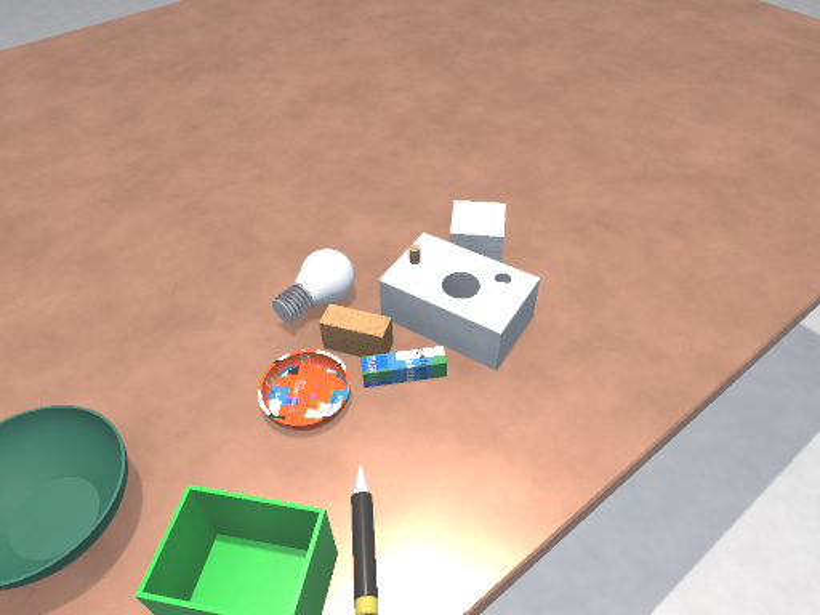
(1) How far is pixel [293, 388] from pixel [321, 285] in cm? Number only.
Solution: 9.3
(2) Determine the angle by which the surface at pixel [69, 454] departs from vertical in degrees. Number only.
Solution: 46
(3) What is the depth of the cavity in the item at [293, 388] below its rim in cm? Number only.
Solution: 1.3
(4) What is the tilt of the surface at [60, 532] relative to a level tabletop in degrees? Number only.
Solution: 0
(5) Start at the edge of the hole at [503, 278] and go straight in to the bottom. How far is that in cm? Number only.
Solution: 1.1
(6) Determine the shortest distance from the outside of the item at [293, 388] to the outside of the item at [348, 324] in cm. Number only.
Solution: 1.5
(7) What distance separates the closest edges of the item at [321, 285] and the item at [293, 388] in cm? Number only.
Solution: 3.1
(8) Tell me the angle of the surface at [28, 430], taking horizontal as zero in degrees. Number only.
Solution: 67
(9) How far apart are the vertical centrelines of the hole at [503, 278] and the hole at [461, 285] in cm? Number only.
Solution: 3.7
